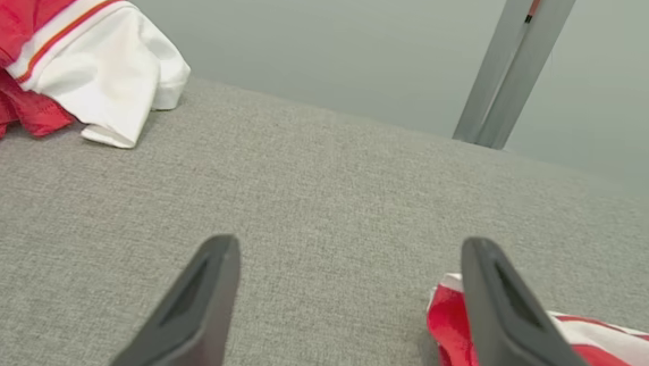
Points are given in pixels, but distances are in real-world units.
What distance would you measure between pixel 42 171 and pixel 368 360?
0.193m

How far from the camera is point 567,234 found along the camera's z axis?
0.348 meters

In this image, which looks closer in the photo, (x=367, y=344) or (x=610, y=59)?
(x=367, y=344)

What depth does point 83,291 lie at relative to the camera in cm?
22.8

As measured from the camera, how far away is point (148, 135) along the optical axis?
34.0 cm

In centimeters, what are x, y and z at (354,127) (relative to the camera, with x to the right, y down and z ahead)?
(2.3, -4.1, 42.2)

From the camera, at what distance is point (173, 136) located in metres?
0.344

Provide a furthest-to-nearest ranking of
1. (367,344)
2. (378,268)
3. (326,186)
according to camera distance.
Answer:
(326,186) > (378,268) > (367,344)

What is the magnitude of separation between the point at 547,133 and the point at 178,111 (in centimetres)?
55.9

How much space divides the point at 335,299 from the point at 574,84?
1.960 feet

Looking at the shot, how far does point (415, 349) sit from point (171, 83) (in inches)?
9.34

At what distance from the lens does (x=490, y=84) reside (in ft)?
2.393

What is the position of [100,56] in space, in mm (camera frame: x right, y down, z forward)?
(-136, -77, 343)

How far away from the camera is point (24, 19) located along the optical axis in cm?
31.1

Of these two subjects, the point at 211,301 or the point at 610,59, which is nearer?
the point at 211,301

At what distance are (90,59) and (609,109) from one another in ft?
2.164

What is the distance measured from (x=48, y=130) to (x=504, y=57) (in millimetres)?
566

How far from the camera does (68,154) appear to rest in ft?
1.005

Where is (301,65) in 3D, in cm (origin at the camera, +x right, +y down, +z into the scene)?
(-2.9, -14.9, 71.8)

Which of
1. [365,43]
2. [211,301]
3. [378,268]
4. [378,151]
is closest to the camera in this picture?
[211,301]

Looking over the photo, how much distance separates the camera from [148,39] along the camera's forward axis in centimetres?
36.2

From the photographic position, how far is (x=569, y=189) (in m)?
0.416

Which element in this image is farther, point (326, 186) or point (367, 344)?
point (326, 186)
